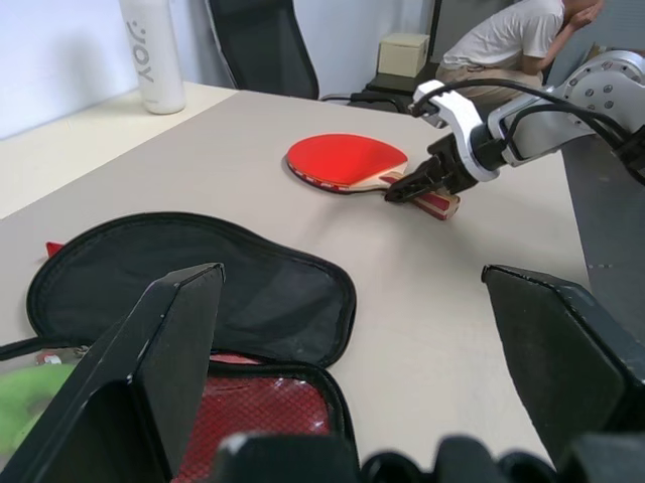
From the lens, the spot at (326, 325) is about 331 millimeters away.
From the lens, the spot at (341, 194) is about 506 millimeters away.
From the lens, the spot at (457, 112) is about 389 millimeters away.
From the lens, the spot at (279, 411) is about 258 millimeters away.
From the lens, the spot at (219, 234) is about 415 millimeters away.
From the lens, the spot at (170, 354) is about 68 millimeters away.
